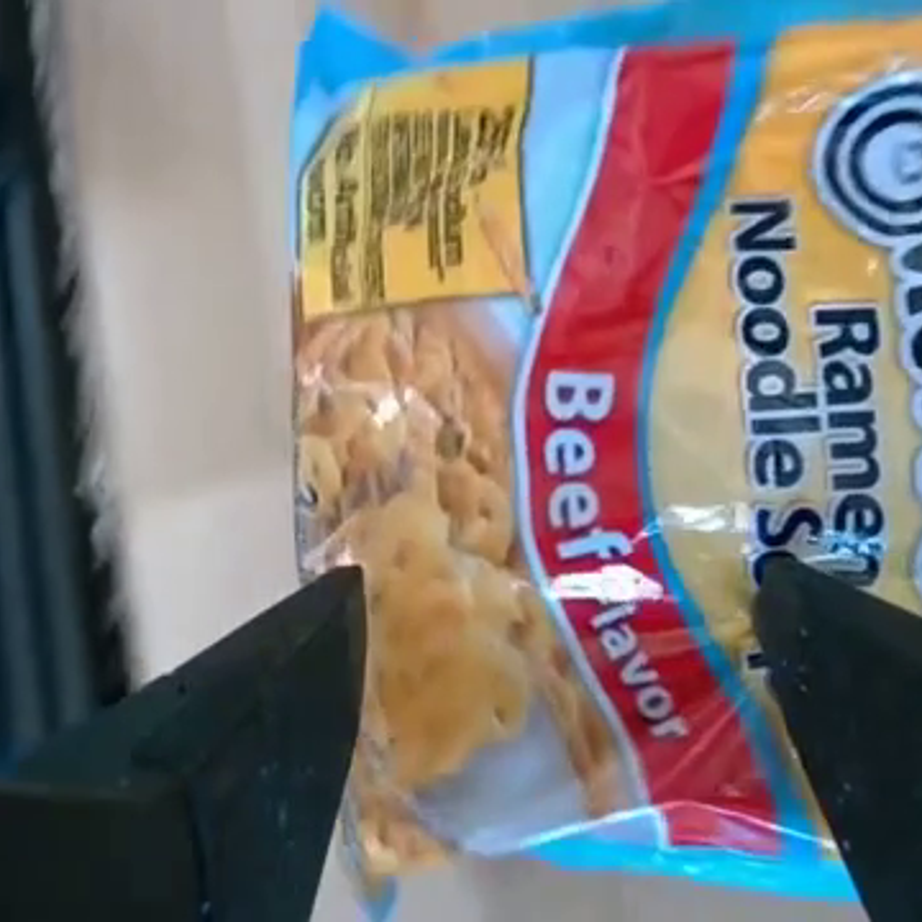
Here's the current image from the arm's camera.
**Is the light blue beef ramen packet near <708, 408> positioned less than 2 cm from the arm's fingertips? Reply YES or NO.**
NO

